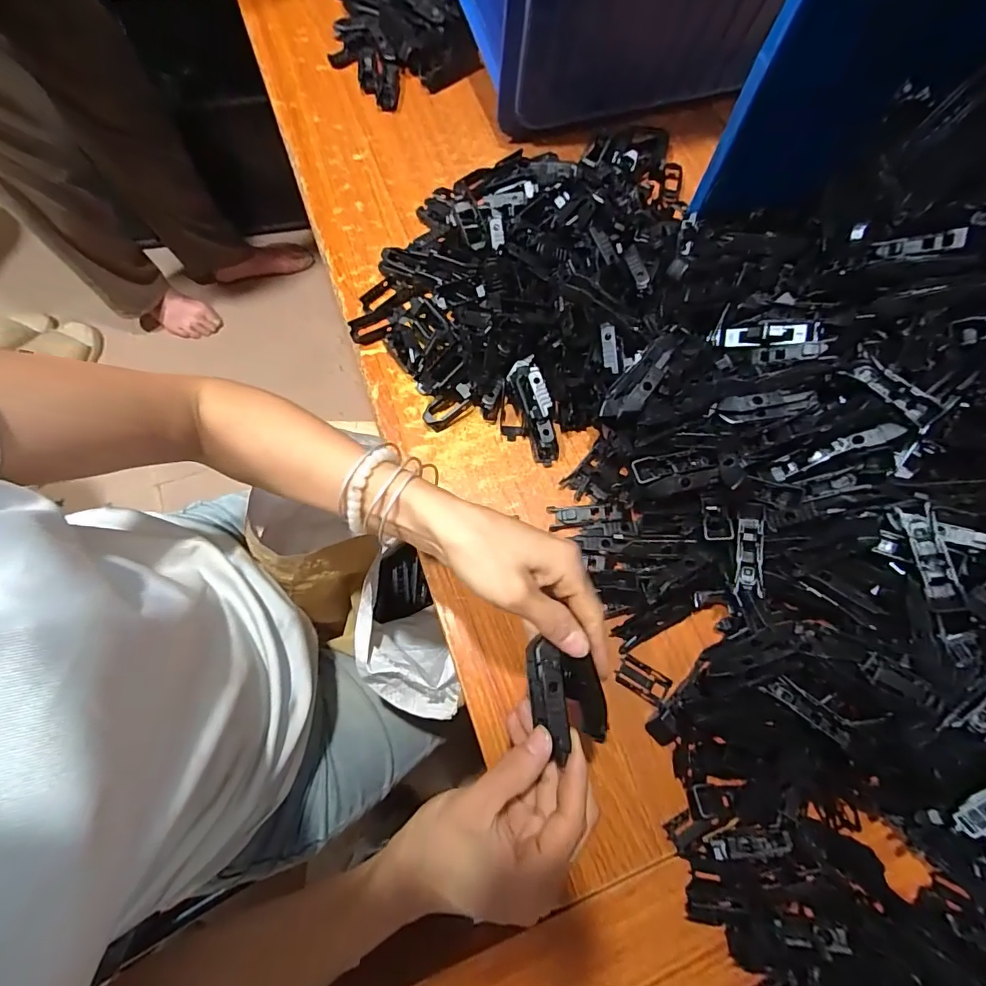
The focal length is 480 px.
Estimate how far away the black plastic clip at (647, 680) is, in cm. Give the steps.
Edges: (620, 660), (669, 692)
Actual size ≈ 4.4 cm
Size in pixels = √((669 − 620)² + (692 − 660)²) = 59 px
Depth = focal length × actual size ÷ size in pixels = 480 × 4.4 ÷ 59 = 35.8 cm
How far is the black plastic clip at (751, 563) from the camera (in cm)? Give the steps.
Edges: (750, 518), (749, 598)
Actual size ≈ 5.8 cm
Size in pixels = √((750 − 749)² + (598 − 518)²) = 80 px
Depth = focal length × actual size ÷ size in pixels = 480 × 5.8 ÷ 80 = 34.8 cm
